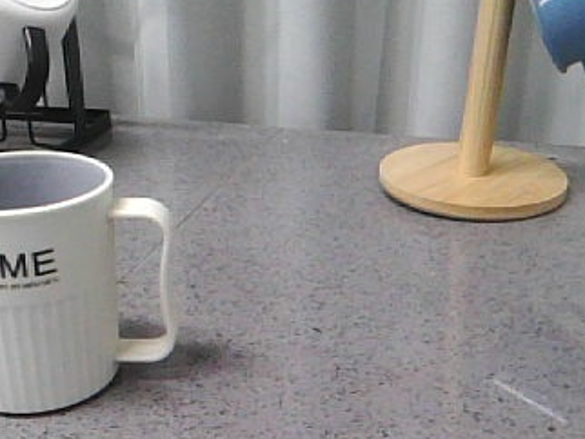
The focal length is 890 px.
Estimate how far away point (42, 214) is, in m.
0.347
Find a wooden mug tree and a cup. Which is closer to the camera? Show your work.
Wooden mug tree: pixel (469, 178), depth ≈ 61.9 cm
Cup: pixel (19, 224), depth ≈ 34.5 cm
Comparison: 34.5 < 61.9
Answer: cup
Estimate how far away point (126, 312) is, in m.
0.482
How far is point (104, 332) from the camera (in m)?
0.396
